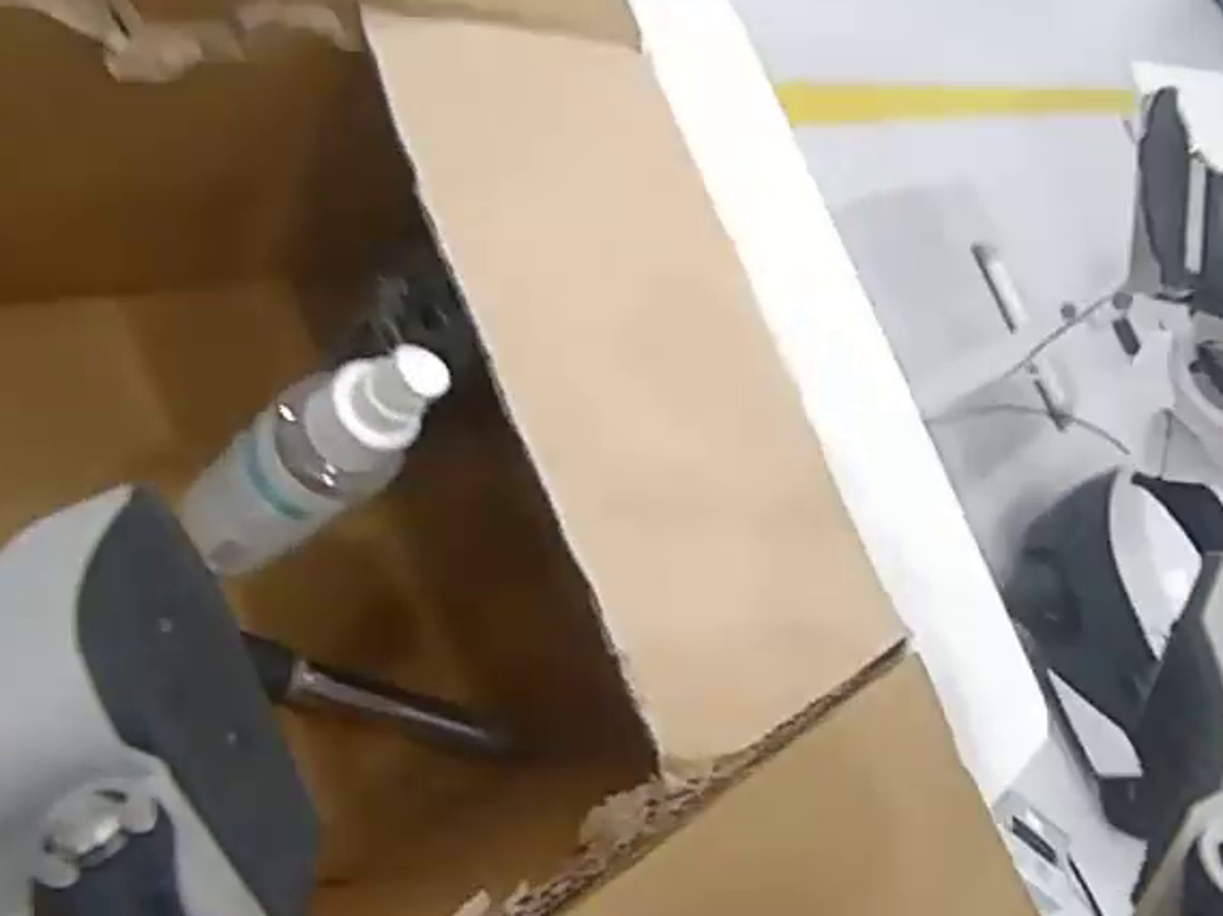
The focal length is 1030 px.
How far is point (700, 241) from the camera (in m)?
0.349
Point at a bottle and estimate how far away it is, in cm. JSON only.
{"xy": [331, 440], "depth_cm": 28.0}
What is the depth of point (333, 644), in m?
0.377
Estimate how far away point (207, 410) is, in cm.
37.0
